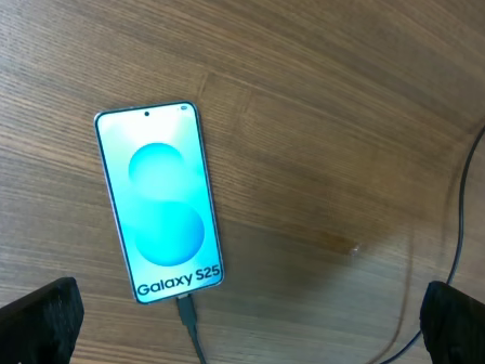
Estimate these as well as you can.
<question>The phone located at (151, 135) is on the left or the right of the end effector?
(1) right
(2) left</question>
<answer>(2)</answer>
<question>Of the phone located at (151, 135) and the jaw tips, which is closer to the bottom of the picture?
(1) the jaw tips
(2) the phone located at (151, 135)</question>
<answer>(1)</answer>
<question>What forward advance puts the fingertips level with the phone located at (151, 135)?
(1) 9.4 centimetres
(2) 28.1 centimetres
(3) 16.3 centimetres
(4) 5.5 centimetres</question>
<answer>(3)</answer>
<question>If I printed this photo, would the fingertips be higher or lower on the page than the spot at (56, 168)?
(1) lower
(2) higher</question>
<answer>(1)</answer>
